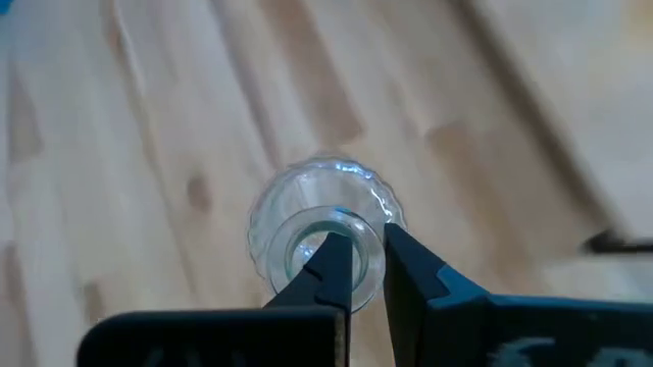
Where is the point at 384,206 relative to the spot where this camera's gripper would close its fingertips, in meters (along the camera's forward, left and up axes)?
(0.007, -0.007, 0.011)

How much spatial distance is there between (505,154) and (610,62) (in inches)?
3.84

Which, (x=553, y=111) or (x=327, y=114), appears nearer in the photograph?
(x=553, y=111)

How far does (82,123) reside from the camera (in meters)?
0.300

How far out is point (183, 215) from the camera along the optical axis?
277mm

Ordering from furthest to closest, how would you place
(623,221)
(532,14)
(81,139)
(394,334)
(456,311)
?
(81,139) → (532,14) → (623,221) → (394,334) → (456,311)

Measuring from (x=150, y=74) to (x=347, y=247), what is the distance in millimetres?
308

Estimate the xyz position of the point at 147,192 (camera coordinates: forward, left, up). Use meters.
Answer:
(0.283, 0.159, -0.007)

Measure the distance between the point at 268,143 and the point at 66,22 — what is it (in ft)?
0.807

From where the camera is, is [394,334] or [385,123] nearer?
[394,334]

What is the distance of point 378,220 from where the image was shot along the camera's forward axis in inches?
4.46

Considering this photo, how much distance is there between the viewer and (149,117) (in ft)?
0.981

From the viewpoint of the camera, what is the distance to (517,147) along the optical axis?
281 mm

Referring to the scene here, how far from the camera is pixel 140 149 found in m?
0.292

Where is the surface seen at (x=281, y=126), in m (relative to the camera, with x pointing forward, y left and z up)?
(0.293, 0.046, 0.050)

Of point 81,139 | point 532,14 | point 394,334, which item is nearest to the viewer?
point 394,334

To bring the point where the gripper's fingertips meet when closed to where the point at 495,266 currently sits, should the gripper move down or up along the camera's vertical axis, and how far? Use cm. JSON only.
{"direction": "down", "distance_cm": 4.7}

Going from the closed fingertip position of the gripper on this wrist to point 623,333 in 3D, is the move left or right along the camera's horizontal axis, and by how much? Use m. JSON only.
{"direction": "right", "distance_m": 0.020}

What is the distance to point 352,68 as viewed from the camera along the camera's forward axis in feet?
0.997

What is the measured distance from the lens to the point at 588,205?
267 mm

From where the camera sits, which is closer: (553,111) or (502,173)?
(553,111)

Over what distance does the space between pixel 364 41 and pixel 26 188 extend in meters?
0.330

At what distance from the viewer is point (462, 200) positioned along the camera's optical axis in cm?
27.2

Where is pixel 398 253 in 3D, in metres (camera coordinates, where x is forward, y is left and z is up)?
(0.082, -0.016, -0.017)

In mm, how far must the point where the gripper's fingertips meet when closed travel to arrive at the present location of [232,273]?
188

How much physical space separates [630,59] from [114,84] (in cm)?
43.4

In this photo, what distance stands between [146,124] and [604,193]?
368 mm
